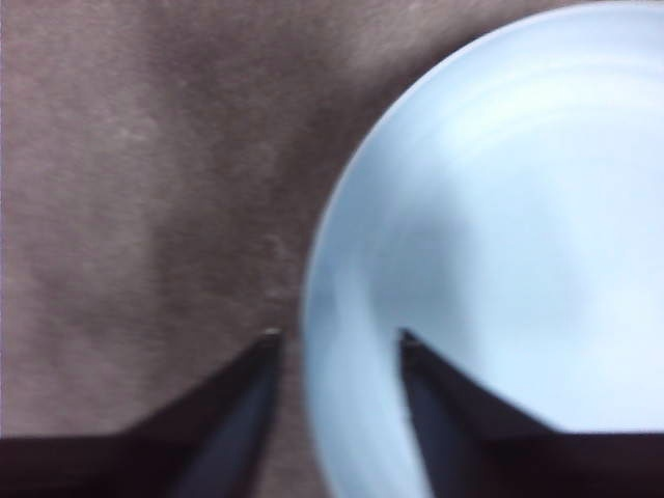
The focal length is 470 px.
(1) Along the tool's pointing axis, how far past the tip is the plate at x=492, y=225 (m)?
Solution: 0.04 metres more.
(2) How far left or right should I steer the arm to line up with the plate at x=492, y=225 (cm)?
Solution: Probably 5 centimetres right.
